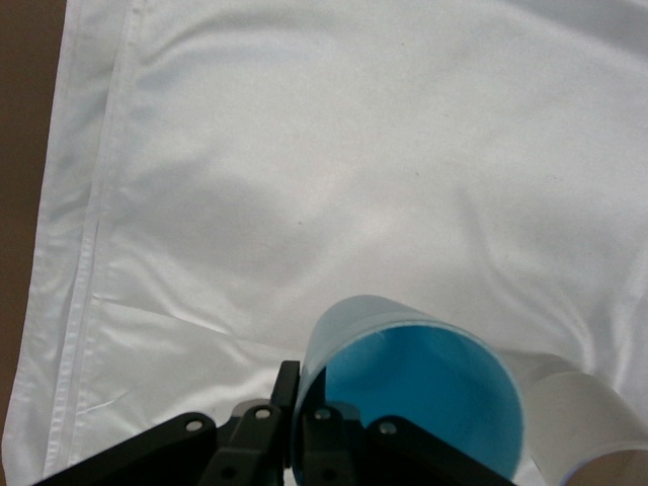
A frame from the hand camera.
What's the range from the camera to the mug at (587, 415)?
28.9 cm or so.
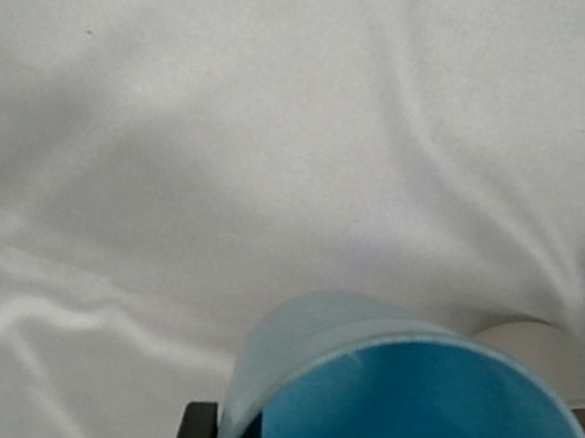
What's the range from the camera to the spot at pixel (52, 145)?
33.1 cm or so.
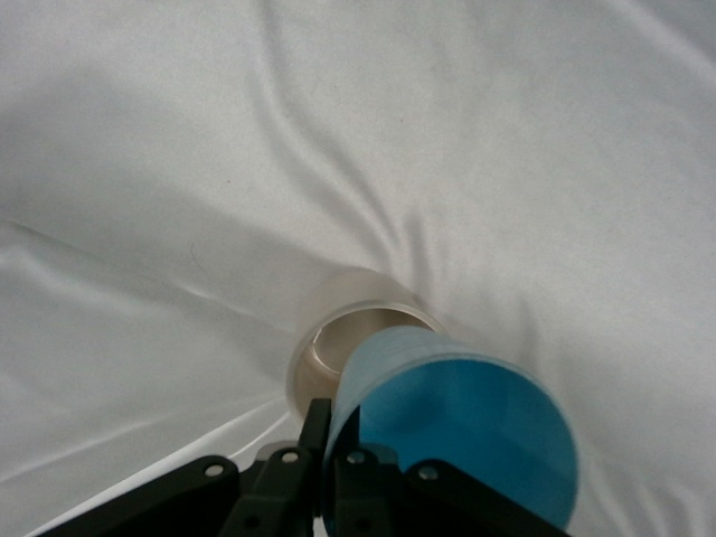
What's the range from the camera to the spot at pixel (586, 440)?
36.1 cm or so.
